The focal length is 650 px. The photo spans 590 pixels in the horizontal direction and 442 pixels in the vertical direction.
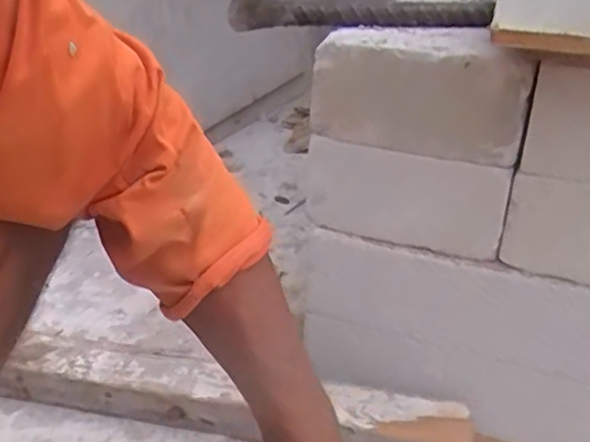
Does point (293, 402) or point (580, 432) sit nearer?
point (293, 402)

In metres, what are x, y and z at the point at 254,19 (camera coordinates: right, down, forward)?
(-0.040, -0.199, 0.638)

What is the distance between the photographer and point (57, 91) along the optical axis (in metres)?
0.295

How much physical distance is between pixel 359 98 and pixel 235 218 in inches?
10.89

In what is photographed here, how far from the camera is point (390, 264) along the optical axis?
26.26 inches

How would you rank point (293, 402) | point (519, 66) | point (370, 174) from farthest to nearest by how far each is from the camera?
point (370, 174) → point (519, 66) → point (293, 402)

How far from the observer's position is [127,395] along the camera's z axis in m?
0.678

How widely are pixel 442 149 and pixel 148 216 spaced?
1.082 feet

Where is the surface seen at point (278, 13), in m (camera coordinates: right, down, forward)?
(-0.016, -0.203, 0.634)

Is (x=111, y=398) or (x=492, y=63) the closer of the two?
(x=492, y=63)

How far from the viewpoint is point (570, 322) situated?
62.1cm

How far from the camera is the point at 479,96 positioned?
0.560 metres

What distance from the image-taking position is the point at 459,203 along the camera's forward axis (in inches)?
24.17

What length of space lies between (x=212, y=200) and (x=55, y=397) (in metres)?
0.430

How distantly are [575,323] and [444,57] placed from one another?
27.9cm

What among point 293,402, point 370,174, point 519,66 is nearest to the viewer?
point 293,402

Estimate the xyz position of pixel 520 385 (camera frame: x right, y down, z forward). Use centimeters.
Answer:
(22.8, 16.6, 66.4)

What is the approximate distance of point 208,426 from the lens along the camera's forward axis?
68.4 centimetres

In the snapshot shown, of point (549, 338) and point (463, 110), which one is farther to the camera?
point (549, 338)

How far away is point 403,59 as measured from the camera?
0.587 m

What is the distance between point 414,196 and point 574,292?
0.561 ft

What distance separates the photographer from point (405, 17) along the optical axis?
664mm

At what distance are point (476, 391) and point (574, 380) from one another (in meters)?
0.095
